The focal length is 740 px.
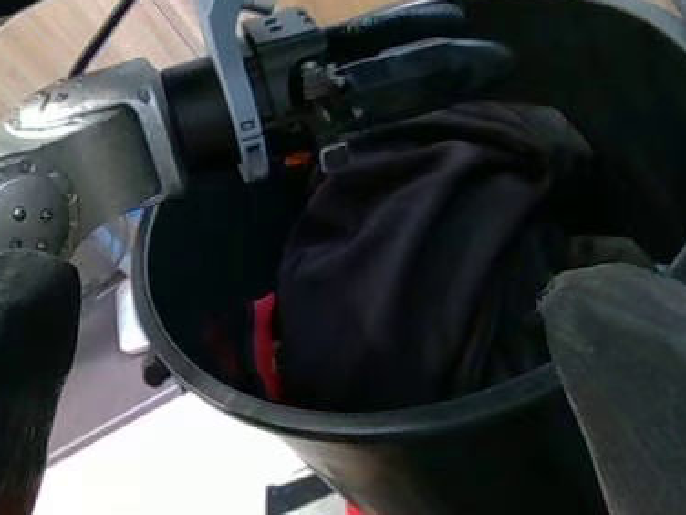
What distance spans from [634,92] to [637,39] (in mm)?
33

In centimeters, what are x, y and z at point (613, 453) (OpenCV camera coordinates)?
(3.1, 2.3, 8.8)

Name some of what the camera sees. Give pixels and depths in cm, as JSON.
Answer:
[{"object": "dark garment", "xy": [442, 254], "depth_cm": 40.4}]

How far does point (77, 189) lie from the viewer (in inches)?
11.81

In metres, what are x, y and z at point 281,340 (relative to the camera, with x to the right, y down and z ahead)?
(-0.040, 0.052, 0.463)

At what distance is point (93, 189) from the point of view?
12.13 inches

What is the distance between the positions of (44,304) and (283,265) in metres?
0.371

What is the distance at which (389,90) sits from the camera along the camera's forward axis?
36.1 cm

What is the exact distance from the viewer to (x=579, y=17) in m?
0.427

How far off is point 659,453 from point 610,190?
1.326 ft

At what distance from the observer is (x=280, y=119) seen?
34.1 centimetres

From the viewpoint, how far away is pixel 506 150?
0.449 metres

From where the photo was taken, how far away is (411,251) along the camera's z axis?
0.403 meters

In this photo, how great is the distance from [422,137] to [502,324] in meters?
0.127

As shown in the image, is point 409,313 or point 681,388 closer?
point 681,388

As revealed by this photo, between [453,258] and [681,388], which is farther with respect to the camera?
[453,258]

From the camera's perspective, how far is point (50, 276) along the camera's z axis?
87 mm

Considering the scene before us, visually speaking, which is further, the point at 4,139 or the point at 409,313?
the point at 409,313
